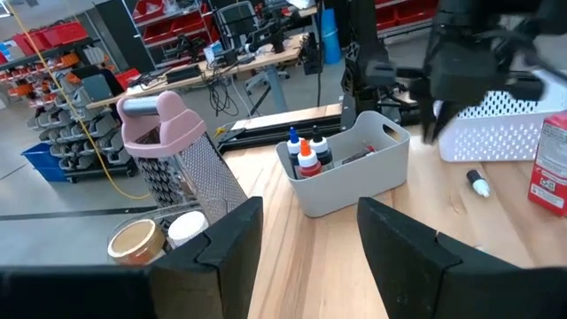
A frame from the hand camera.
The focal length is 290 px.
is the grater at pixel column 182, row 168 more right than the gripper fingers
no

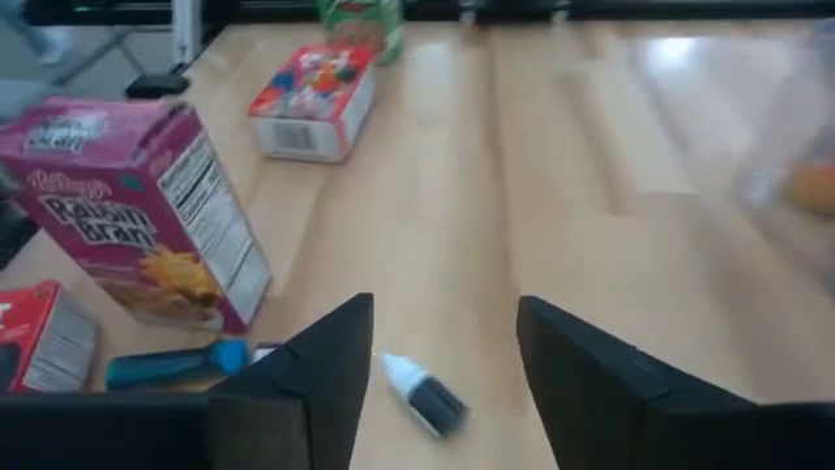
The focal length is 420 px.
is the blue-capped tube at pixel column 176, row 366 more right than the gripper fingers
no

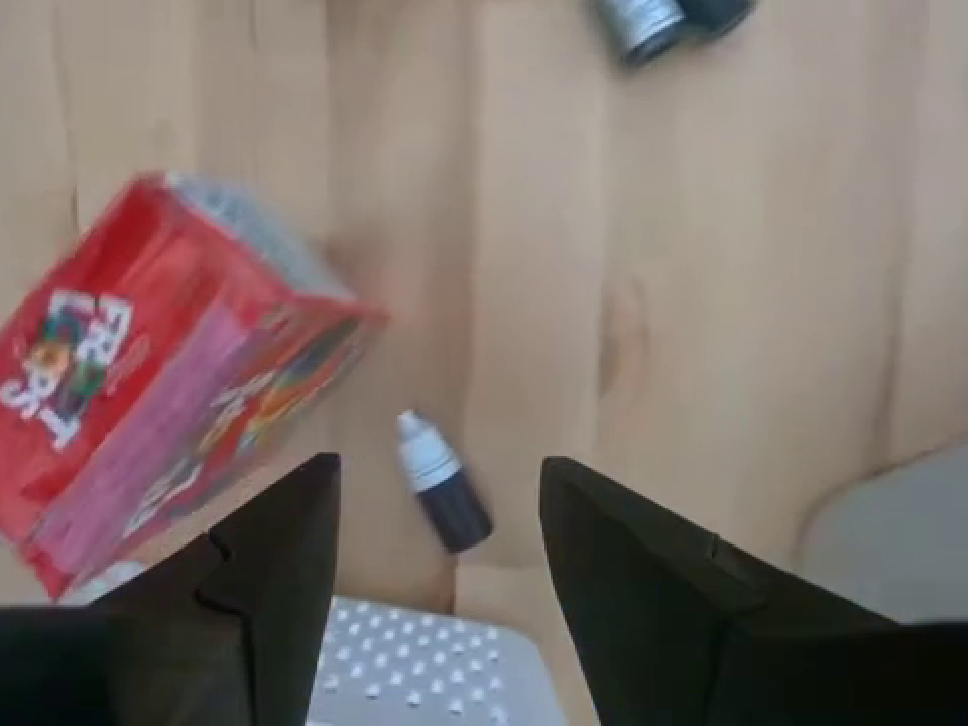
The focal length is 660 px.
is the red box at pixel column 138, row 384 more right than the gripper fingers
no

